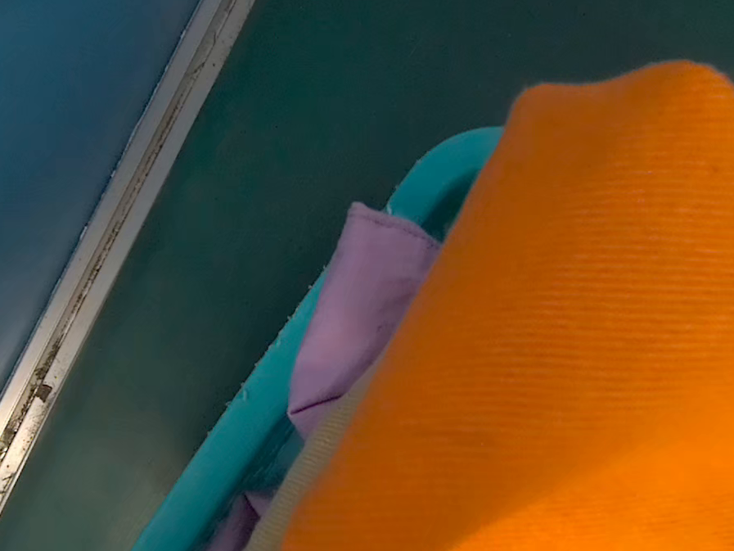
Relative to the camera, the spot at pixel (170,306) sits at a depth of 11 inches.
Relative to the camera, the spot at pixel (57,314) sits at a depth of 11 inches.
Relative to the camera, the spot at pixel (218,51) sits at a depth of 11 inches.
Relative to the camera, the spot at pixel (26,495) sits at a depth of 12 inches.
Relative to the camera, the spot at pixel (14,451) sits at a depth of 11 inches.
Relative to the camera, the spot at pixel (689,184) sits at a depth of 4 inches.
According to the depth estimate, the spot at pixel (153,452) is 11 inches from the camera.
